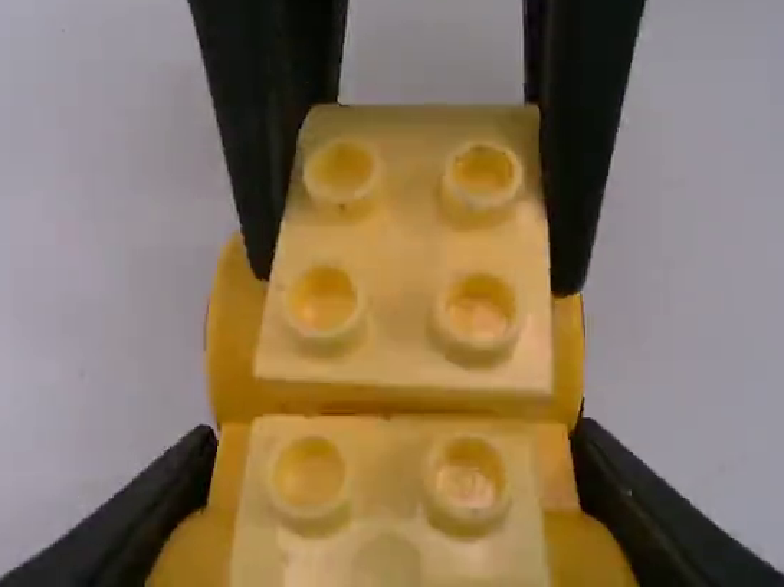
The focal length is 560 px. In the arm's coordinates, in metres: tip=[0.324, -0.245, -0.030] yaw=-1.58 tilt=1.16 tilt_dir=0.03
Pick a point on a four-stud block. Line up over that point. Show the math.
Four-stud block: at (407, 261)
Spot straight below the gripper: (393, 453)
Offset right in the picture ≈ 0.005 m
Offset up in the picture ≈ 0.007 m
Picture right, in the arm's axes = (cos(yaw), sin(yaw)) = (cos(-1.58), sin(-1.58)) = (-0.009, -1.000)
Picture up, in the arm's axes = (-sin(yaw), cos(yaw)) = (1.000, -0.009)
Move = offset right × picture right + offset up × picture up = 0.005 × (-0.009, -1.000) + 0.007 × (1.000, -0.009) = (0.007, -0.005) m
New position = tip + move = (0.324, -0.245) + (0.007, -0.005) = (0.331, -0.250) m
Length of the move = √(0.007² + (-0.005)²) = 0.009 m
Lined up before moving (within 0.02 m)? 0.009 < 0.02, so yes
